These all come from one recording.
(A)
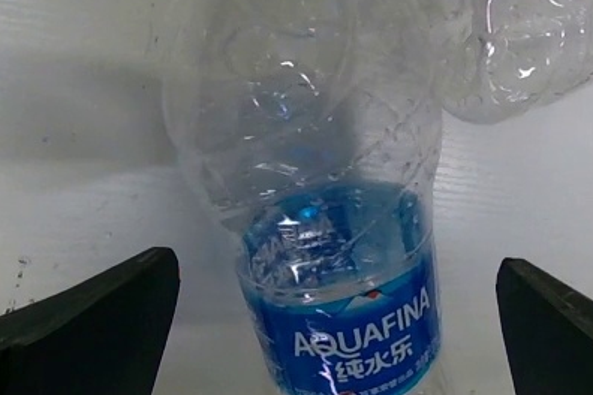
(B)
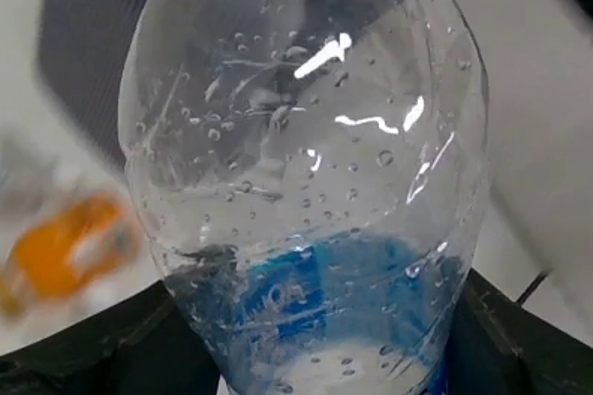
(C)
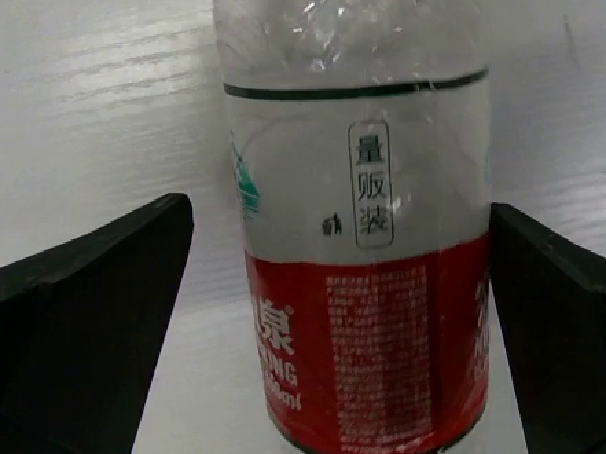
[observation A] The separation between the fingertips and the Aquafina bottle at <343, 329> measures 0.6 in.
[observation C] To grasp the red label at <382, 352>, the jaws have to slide right.
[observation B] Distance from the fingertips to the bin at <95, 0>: 14.0 in.
